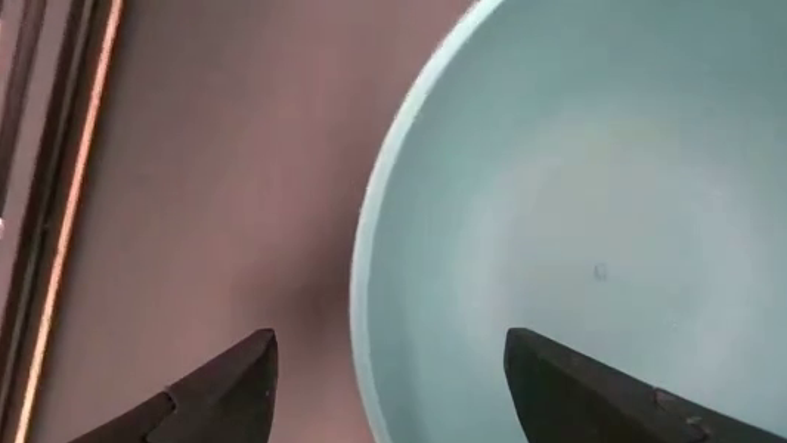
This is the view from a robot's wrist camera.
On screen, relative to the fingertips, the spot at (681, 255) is higher.
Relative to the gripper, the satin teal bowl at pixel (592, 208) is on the right.
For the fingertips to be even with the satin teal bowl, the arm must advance 4 cm.
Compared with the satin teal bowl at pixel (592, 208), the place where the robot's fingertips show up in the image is lower.
